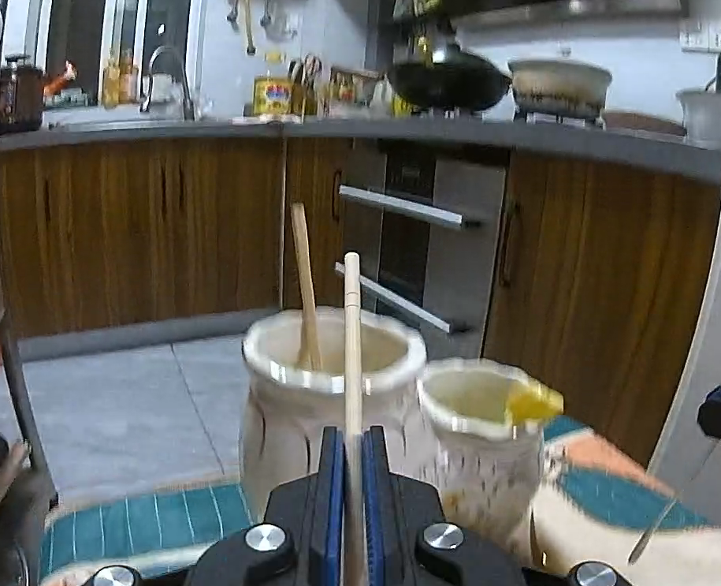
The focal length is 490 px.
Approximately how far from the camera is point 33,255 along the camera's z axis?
1.328 metres

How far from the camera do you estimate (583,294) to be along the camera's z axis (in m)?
0.678

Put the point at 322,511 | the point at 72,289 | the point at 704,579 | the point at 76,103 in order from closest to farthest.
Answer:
the point at 322,511
the point at 704,579
the point at 72,289
the point at 76,103

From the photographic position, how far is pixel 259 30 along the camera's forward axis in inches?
76.88

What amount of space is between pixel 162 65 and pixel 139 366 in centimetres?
130.8

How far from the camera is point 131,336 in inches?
62.26

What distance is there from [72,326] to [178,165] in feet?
2.184

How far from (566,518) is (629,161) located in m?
0.477

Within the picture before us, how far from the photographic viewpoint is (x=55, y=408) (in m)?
1.194

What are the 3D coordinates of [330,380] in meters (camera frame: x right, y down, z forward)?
(-0.012, 0.034, 0.188)

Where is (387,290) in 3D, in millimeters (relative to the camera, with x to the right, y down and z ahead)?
(60, -6, 1093)

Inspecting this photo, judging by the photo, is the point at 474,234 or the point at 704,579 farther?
the point at 474,234

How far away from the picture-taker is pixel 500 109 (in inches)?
56.20

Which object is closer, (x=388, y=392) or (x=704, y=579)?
(x=388, y=392)

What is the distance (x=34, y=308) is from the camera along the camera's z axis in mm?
1375

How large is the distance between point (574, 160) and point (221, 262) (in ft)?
4.277

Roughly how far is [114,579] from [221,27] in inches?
90.36

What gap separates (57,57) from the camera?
1.667 m

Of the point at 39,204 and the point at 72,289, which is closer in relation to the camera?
the point at 39,204

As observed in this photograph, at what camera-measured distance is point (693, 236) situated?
0.506m

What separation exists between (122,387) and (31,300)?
462mm

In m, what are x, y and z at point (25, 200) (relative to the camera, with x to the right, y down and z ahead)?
(-1.067, -0.316, 1.264)

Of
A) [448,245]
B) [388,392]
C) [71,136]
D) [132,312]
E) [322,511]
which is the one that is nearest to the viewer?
[322,511]
